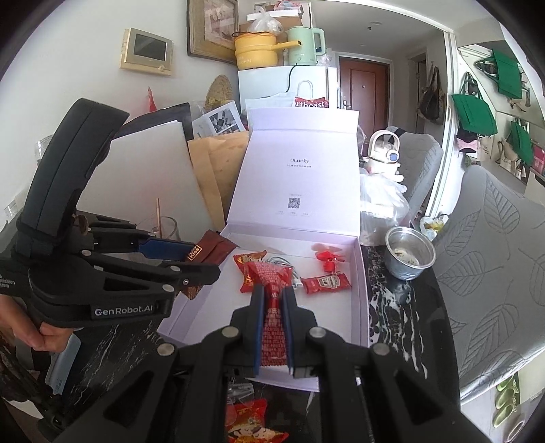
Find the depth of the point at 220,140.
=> about 14.7 in
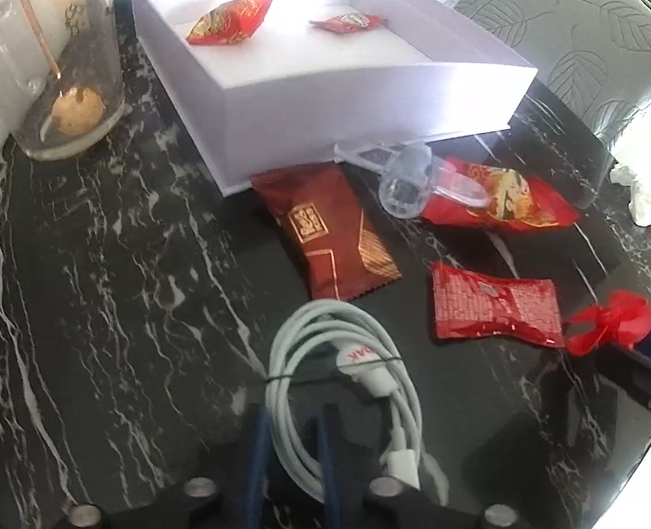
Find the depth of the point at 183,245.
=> about 6.1 in
